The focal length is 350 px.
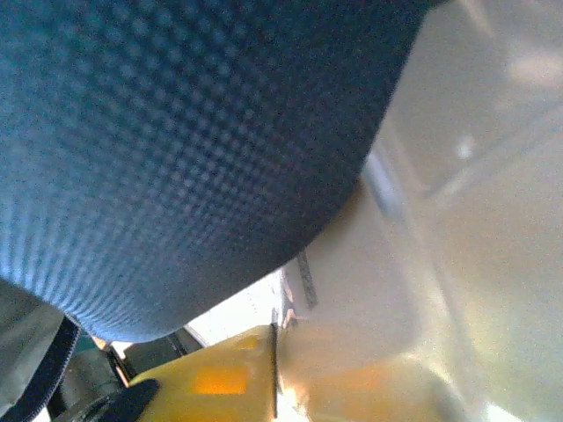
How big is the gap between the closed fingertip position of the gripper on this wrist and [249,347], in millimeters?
19

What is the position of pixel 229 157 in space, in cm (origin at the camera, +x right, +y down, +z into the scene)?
(-0.9, -0.9, 5.7)

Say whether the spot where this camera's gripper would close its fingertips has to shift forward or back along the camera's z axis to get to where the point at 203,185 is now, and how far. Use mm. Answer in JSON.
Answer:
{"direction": "back", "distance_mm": 35}

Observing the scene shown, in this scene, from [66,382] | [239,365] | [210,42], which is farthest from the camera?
[66,382]

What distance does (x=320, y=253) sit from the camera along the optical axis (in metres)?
0.107

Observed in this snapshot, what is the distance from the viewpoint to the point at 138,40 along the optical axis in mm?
44

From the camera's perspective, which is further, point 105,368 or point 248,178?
point 105,368

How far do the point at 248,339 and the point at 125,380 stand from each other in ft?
1.277

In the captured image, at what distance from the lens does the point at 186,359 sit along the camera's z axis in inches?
2.87

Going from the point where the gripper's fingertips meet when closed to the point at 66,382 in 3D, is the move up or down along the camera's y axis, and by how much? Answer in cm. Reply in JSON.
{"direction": "down", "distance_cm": 15.1}

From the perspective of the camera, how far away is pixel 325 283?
0.366 feet

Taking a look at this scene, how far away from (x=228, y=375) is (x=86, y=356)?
1.364 feet

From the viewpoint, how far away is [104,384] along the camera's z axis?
1.229ft

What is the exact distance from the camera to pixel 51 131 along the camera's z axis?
46mm

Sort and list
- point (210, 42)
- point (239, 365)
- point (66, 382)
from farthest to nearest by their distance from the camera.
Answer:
point (66, 382), point (239, 365), point (210, 42)

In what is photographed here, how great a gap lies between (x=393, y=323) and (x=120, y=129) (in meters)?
0.081

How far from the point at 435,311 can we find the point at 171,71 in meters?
0.076

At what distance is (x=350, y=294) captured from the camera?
10.4cm

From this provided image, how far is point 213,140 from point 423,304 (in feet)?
0.209

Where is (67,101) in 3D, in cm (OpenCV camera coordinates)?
(-2.8, -1.5, 4.5)

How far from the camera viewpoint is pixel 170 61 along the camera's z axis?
1.83 inches

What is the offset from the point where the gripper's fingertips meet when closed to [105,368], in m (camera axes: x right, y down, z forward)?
(-0.202, 0.140, 0.297)

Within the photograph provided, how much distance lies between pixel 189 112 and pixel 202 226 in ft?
0.071

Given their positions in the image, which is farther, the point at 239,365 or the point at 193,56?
the point at 239,365

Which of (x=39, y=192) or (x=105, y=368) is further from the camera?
(x=105, y=368)

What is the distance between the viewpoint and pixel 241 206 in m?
0.065

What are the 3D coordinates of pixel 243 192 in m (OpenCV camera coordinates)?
(-0.007, -0.004, 0.063)
